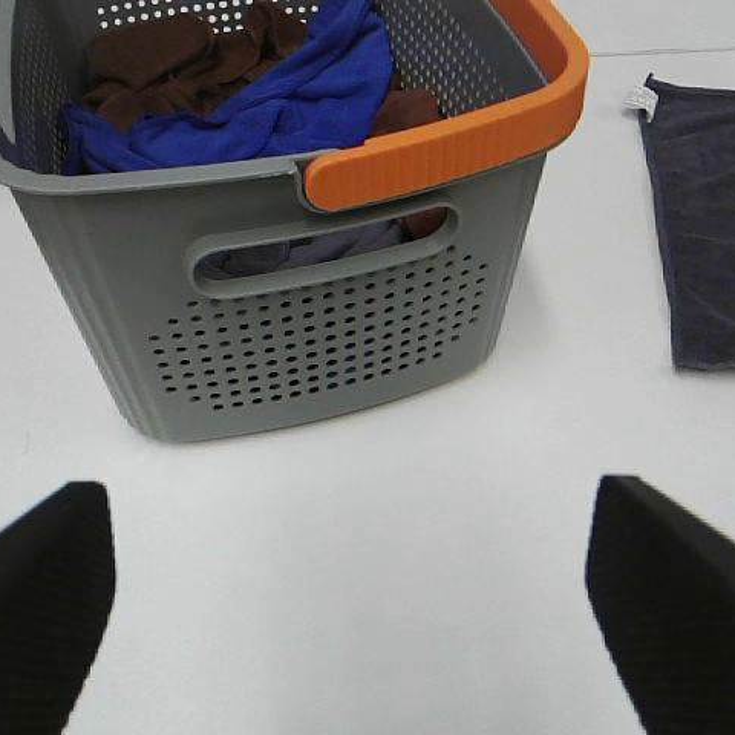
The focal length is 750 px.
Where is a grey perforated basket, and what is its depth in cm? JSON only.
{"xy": [204, 359], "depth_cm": 36.4}
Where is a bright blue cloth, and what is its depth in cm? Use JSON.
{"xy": [319, 100], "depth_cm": 57.1}
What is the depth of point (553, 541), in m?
0.385
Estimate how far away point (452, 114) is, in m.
0.494
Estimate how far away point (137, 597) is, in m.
0.370
